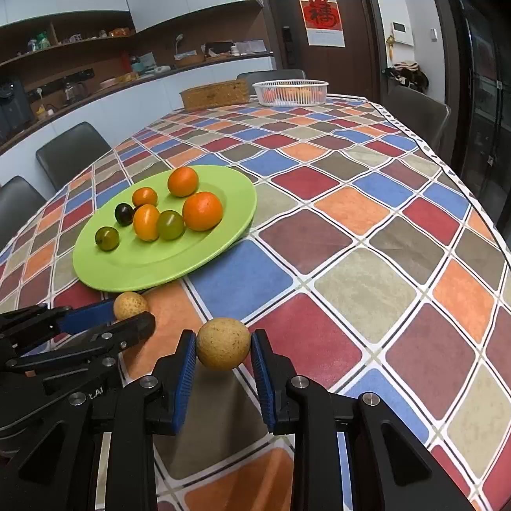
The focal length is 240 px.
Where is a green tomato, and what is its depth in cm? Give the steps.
Position in the image: (170, 224)
Edges: (166, 210), (174, 239)
Apparent size = sqrt((174 - 166)**2 + (239 - 210)**2) = 30 px
Real size ~ 3.0 cm
Depth = focal length * real size / apparent size = 240 * 3.0 / 30 = 24.0 cm
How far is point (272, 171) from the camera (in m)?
0.310
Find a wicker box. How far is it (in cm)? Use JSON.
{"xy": [234, 91], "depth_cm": 71.8}
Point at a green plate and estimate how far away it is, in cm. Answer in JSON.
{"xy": [137, 265], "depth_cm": 22.3}
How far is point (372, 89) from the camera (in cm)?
140.2
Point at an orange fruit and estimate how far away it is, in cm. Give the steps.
Position in the image: (203, 212)
Edges: (183, 219), (221, 202)
Apparent size = sqrt((221 - 183)**2 + (219 - 202)**2) = 42 px
Real size ~ 3.9 cm
Depth = focal length * real size / apparent size = 240 * 3.9 / 42 = 22.3 cm
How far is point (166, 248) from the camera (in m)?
0.235
